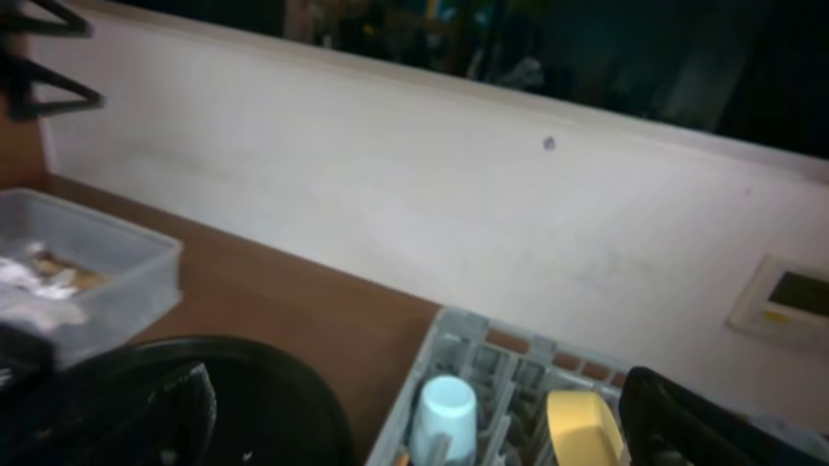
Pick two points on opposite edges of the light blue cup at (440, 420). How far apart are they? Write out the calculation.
Physical span ≈ 6.2 cm
Opposite edges: (415, 420), (476, 420)
Span in the image = 476 − 415 = 61 px
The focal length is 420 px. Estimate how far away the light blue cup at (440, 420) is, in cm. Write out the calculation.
Distance = focal length × physical span / span in the image = 420 × 6.2 / 61 = 42.7 cm
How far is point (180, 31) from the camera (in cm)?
75.7
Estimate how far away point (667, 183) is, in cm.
60.5
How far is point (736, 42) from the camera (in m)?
0.568
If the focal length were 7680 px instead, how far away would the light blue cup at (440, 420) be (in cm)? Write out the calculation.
Distance = focal length × physical span / span in the image = 7680 × 6.2 / 61 = 780.6 cm
